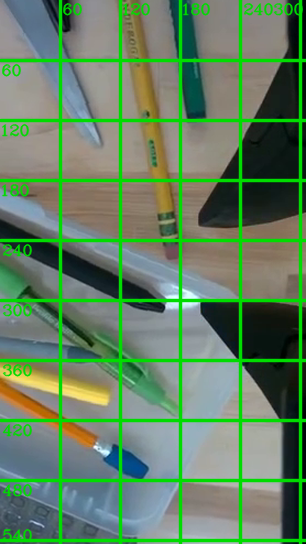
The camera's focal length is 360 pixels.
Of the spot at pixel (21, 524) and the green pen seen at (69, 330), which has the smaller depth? The green pen seen at (69, 330).
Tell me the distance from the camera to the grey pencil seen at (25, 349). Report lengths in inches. Approximately 6.9 inches.
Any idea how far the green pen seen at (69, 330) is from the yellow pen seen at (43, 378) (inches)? Approximately 1.3 inches.
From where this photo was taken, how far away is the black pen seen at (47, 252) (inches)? Approximately 6.5 inches.
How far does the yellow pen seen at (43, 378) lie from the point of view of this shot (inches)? Approximately 7.1 inches.
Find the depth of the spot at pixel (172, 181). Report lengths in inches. Approximately 6.3 inches.
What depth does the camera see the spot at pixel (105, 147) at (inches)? Approximately 6.3 inches.
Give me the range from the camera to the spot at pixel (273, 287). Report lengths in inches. Approximately 6.5 inches.
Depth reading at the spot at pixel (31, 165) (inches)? Approximately 6.5 inches.
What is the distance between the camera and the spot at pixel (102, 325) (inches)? Approximately 7.0 inches.
